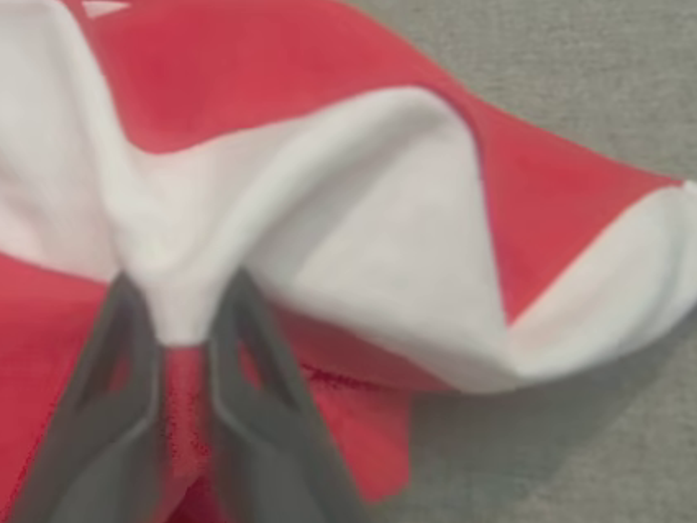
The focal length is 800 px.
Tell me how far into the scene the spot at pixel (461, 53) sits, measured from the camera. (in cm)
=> 22.7 cm.
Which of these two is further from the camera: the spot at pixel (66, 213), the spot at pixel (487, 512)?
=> The spot at pixel (487, 512).
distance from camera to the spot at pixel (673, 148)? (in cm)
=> 19.6 cm.
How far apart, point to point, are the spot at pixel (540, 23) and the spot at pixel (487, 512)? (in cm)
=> 14.2 cm.
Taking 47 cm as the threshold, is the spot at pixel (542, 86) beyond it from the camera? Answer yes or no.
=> No.
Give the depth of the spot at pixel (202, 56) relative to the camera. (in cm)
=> 12.2 cm.
